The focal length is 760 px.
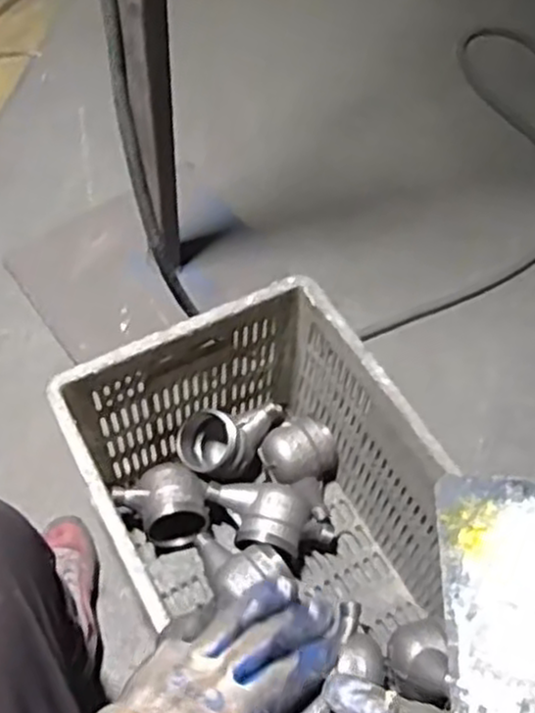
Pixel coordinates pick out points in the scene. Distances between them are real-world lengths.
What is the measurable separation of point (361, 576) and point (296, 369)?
10.84 inches

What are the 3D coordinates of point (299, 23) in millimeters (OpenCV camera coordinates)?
(62, -653, 1540)

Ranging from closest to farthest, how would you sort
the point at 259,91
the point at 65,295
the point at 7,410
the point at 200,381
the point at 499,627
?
1. the point at 499,627
2. the point at 200,381
3. the point at 7,410
4. the point at 65,295
5. the point at 259,91

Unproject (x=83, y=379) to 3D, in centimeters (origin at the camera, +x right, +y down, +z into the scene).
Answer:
(-19.1, 2.5, 78.9)

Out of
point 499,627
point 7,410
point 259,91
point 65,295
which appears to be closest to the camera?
point 499,627

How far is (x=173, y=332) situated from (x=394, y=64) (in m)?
0.94

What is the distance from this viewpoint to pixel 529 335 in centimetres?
116.7

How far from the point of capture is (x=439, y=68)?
1504mm

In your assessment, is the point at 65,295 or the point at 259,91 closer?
the point at 65,295

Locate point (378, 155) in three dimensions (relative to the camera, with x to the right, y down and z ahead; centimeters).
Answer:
(19.7, -35.7, 138.4)

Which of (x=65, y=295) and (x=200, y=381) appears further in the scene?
(x=65, y=295)

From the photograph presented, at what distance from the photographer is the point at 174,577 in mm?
933

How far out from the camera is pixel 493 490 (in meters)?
0.74

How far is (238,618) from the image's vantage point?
434 mm

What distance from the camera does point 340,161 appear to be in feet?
4.49

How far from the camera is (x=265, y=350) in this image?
0.95 metres

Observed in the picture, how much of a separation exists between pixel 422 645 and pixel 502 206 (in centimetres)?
80.3

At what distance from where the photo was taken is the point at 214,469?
3.095 feet

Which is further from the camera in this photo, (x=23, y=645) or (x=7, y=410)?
(x=7, y=410)

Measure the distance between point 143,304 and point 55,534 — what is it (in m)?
0.38

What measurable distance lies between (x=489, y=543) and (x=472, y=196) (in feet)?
2.57

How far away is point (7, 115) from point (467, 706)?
122.1 centimetres

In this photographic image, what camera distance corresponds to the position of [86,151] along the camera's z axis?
133.2cm
